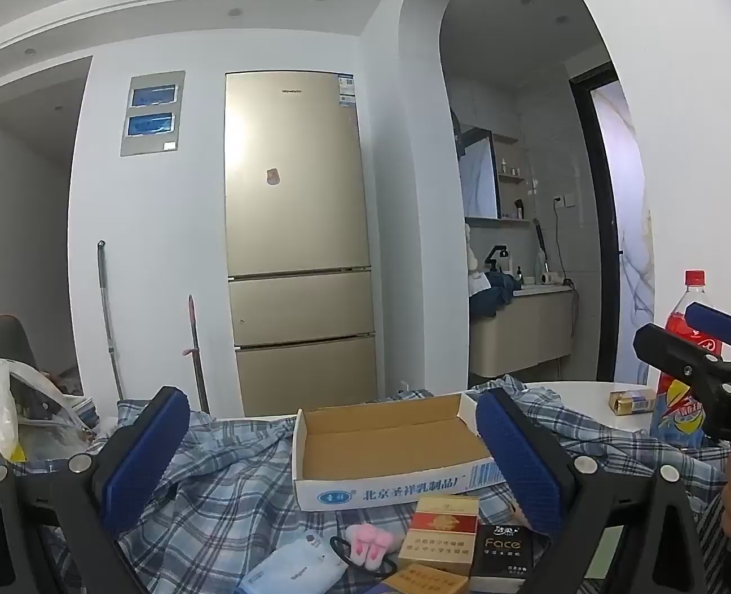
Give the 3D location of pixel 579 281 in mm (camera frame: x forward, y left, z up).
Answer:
(1936, -1391, 89)

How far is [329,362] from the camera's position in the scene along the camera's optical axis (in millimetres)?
1276

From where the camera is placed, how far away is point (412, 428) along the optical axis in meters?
0.473

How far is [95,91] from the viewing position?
125.4cm

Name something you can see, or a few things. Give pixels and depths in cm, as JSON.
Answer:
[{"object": "gold fridge", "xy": [297, 242], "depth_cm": 121.3}]

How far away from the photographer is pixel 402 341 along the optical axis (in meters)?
1.709

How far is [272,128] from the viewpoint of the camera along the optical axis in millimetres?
1152

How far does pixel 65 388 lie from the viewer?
2.121 metres

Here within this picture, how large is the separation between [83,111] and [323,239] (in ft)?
5.367

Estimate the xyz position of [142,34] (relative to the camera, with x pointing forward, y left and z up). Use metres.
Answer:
(1.289, 1.282, 1.575)

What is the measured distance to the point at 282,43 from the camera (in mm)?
1616

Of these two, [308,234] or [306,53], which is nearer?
[308,234]

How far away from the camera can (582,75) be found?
5.186 feet

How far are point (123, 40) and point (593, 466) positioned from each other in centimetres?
248.7

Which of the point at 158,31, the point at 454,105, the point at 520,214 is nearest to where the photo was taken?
the point at 158,31

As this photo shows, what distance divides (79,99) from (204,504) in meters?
2.930

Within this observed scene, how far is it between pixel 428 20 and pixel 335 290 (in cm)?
145.3

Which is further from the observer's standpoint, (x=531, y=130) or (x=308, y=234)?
(x=531, y=130)
